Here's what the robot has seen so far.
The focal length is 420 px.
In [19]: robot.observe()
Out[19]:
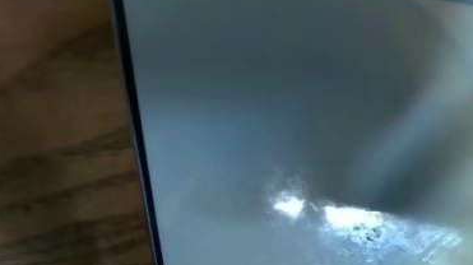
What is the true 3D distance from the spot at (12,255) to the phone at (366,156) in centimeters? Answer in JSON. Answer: {"answer_cm": 8.6}
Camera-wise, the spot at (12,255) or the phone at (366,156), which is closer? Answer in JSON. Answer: {"answer": "phone at (366,156)"}
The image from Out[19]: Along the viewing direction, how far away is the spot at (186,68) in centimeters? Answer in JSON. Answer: {"answer_cm": 6.6}
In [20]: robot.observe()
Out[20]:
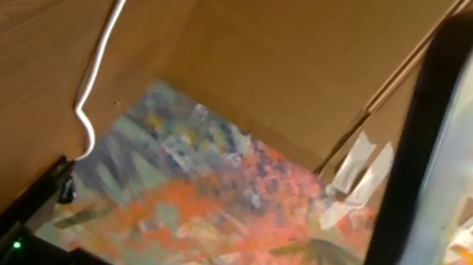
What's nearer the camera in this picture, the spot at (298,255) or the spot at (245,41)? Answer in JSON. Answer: {"answer": "spot at (245,41)"}
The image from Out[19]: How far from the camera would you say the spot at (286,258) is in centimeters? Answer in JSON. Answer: {"answer_cm": 7.8}
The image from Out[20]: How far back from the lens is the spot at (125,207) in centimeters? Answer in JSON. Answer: {"answer_cm": 125.1}
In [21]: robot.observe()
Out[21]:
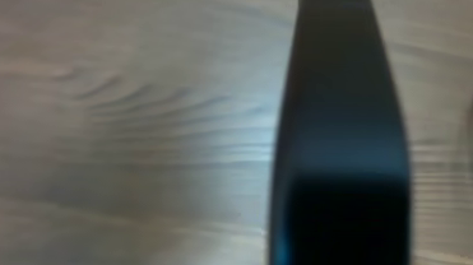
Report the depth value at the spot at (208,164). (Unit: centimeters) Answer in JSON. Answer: {"answer_cm": 40.0}
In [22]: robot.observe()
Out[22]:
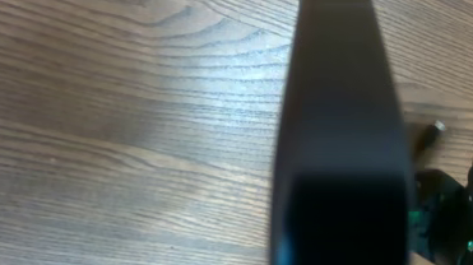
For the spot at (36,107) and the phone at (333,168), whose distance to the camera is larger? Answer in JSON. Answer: {"answer": "spot at (36,107)"}
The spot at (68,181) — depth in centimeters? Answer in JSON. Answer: {"answer_cm": 35.0}
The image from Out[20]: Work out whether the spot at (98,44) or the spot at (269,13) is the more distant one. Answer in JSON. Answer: {"answer": "spot at (269,13)"}
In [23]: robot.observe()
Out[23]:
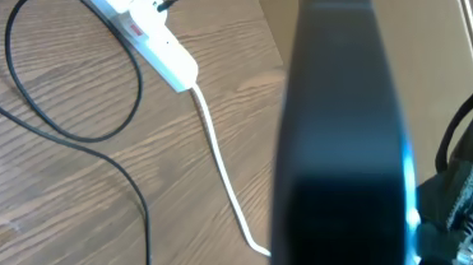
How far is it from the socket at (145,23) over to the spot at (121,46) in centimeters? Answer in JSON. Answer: {"answer_cm": 5.3}
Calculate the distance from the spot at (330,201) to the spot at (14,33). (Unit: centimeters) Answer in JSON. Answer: {"answer_cm": 53.2}
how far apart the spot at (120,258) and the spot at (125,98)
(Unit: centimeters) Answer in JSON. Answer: {"answer_cm": 21.4}
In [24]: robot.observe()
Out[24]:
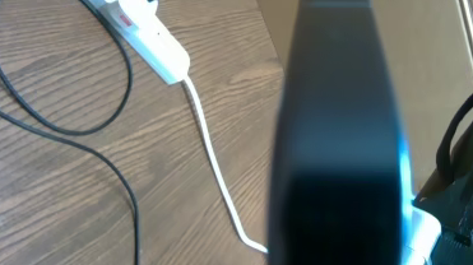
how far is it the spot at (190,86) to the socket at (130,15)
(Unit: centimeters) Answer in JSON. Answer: {"answer_cm": 16.0}
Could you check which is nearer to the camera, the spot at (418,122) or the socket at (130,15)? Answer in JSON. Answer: {"answer": "socket at (130,15)"}
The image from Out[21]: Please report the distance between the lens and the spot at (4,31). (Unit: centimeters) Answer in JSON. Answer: {"answer_cm": 39.2}
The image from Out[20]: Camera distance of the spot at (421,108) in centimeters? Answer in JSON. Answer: {"answer_cm": 7.5}
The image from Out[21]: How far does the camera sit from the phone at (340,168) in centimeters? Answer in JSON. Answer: {"answer_cm": 4.4}
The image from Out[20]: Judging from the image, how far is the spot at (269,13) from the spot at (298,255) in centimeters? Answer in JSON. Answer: {"answer_cm": 72.0}
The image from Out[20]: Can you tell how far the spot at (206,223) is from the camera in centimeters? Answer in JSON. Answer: {"answer_cm": 121.8}
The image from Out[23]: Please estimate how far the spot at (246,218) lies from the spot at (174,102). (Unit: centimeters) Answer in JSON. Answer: {"answer_cm": 24.1}
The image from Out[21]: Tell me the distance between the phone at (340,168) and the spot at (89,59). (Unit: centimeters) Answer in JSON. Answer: {"answer_cm": 38.4}
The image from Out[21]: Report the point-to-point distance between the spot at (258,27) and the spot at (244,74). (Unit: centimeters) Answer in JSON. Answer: {"answer_cm": 4.8}
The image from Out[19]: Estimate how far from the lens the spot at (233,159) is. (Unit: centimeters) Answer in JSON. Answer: {"answer_cm": 7.1}
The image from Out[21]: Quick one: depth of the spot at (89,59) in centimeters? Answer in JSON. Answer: {"answer_cm": 39.6}
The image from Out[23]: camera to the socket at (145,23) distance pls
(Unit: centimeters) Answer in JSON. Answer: {"answer_cm": 59.7}
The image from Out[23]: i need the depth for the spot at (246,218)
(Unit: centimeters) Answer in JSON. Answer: {"answer_cm": 74.6}
